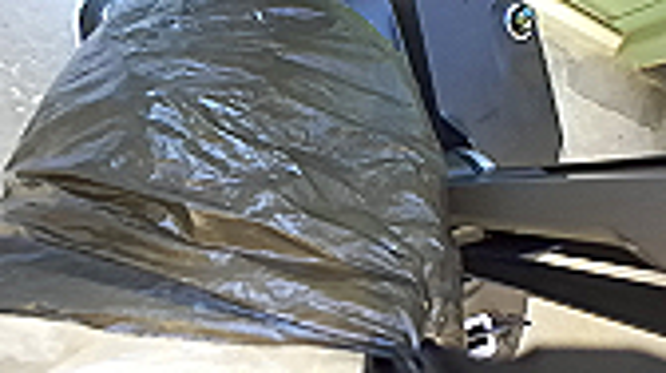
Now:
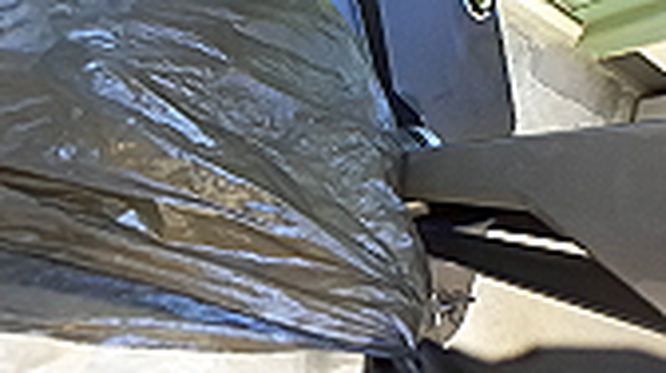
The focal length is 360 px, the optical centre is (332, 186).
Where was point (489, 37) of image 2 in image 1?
[532, 57]
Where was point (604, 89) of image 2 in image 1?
[648, 98]
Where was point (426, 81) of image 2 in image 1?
[471, 103]
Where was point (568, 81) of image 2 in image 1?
[610, 91]
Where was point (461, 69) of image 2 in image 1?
[505, 89]
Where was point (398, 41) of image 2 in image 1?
[442, 66]
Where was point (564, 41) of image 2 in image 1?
[604, 52]
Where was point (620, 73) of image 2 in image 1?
[663, 81]
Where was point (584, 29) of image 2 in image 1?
[624, 39]
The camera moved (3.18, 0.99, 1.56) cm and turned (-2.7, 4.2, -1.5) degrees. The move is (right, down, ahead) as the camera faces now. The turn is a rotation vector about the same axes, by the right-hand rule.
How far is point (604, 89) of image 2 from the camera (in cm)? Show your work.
In image 1: (648, 98)
Lens distortion: small
With the camera's turn undone = (648, 98) rotated by (2.7, -4.2, 1.5) degrees = (610, 93)
Disparity in x = 610 - 604 = 6 px, too small to triangulate
Depth by eye ≈ 115.8 cm
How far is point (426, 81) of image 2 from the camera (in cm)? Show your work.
In image 1: (471, 103)
Lens distortion: small
With the camera's turn undone = (471, 103) rotated by (2.7, -4.2, 1.5) degrees = (445, 91)
Disparity in x = 445 - 426 = 19 px
Pixels from centre = 445 - 332 = 113 px
Depth = (focal length × move right - pixels from centre × move ahead) / disparity = (360 × 3.18 - 113 × 1.56) / 19 = (1144.8 - 176.28) / 19 = 968.52 / 19 = 51.0 cm
